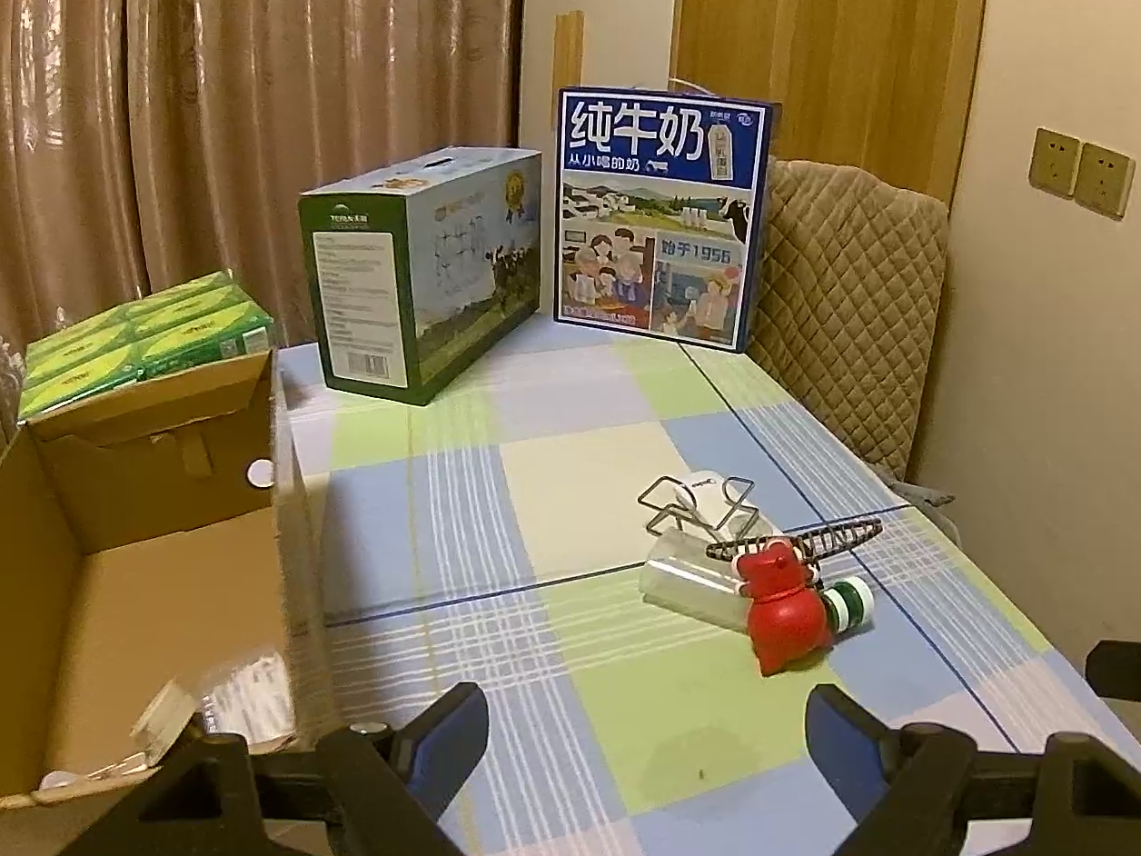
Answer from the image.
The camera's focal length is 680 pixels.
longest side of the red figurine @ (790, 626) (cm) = 6.5
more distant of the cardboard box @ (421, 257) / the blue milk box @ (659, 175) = blue milk box
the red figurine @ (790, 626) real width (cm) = 4.2
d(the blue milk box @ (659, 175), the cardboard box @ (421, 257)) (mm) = 264
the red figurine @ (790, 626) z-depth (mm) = 373
